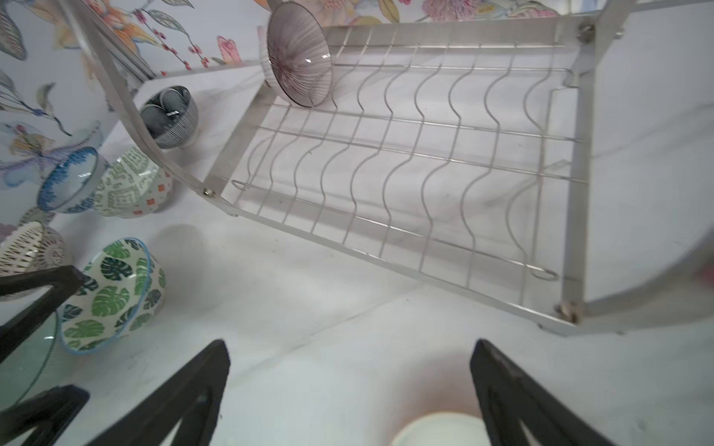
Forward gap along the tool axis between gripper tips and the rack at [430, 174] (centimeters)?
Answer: About 21 cm along the axis.
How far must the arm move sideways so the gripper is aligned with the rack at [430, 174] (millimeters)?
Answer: Roughly 97 mm to the right.
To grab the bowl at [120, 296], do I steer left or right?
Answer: Left for the bowl at [120, 296].
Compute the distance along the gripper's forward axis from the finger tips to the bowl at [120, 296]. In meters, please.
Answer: 0.19 m ahead.
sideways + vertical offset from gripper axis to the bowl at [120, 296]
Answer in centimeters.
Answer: Shift 30 cm to the left and 16 cm down.
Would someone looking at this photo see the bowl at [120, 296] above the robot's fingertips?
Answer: Yes.
